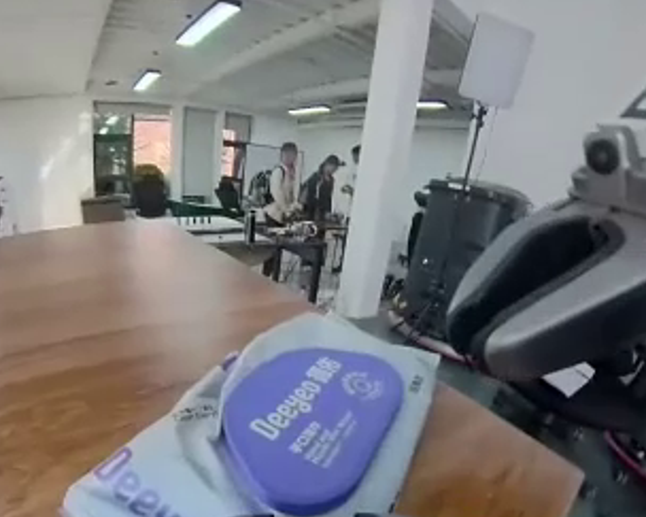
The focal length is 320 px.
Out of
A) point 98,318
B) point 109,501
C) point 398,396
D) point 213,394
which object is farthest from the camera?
point 98,318

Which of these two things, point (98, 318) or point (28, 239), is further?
point (28, 239)

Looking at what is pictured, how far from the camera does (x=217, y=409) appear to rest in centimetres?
12.6

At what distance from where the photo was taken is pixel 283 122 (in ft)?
17.581

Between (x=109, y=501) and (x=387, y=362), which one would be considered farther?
(x=387, y=362)

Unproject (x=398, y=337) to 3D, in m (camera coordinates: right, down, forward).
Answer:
(0.497, 0.497, 2.018)

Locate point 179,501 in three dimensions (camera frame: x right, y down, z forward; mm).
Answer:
(-53, 84, 87)

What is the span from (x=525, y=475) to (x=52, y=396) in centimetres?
29.3

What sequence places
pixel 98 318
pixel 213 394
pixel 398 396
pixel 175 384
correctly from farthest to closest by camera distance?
pixel 98 318 > pixel 175 384 > pixel 398 396 > pixel 213 394

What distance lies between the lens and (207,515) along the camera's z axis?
85mm

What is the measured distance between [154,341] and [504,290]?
9.72 inches

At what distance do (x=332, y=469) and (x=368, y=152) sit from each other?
2203 mm

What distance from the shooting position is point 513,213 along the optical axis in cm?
168.9

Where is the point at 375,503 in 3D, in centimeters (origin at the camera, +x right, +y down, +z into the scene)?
(2.1, 9.2, 9.8)

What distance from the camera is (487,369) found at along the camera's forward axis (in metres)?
0.113

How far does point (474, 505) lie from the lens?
0.381ft

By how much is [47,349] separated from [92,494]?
174mm

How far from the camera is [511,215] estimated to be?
1.696 meters

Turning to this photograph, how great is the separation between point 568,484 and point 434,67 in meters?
4.476

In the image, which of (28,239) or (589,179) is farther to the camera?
(28,239)

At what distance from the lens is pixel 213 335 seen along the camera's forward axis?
0.836ft

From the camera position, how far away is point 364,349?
0.197 metres

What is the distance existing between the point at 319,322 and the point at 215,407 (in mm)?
107
